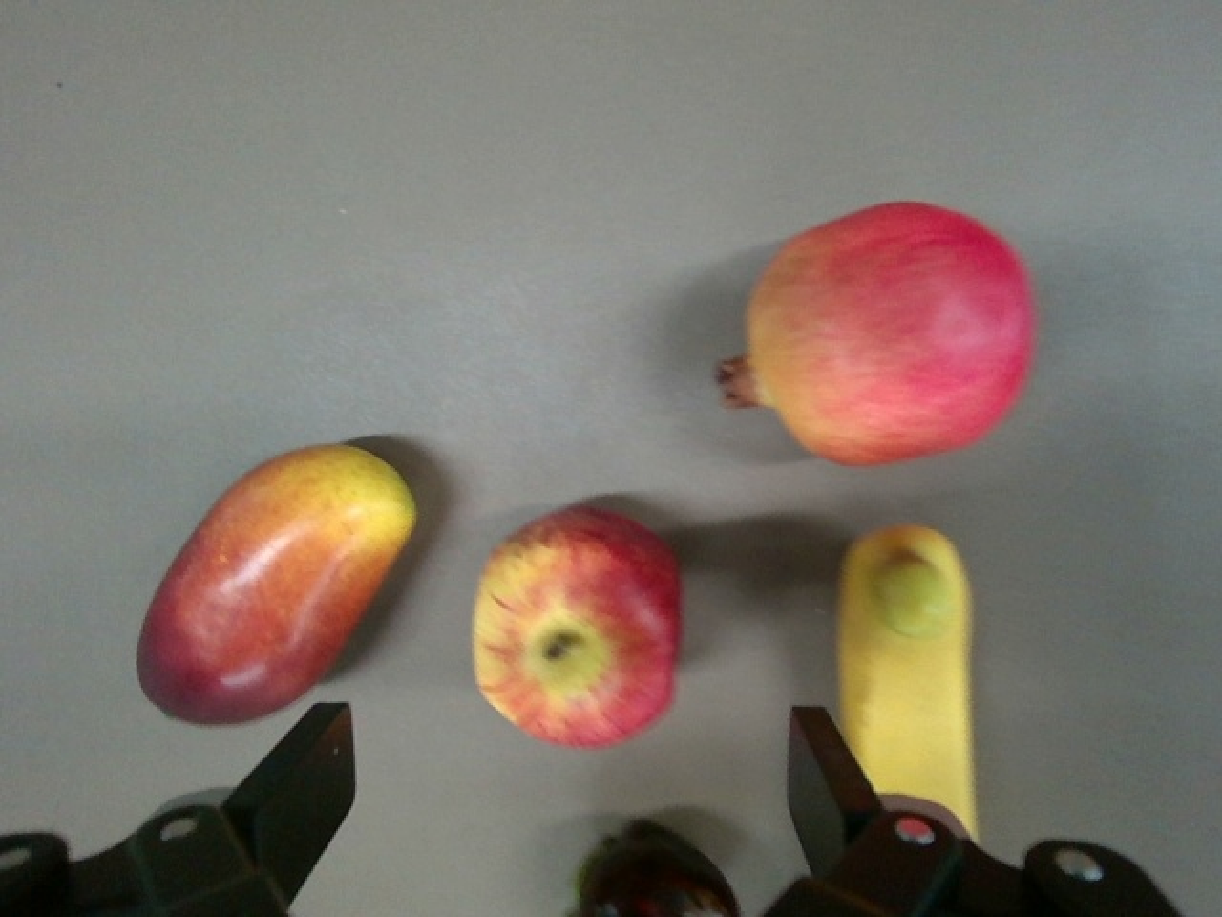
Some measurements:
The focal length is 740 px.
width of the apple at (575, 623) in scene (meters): 0.062
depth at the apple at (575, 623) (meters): 0.216
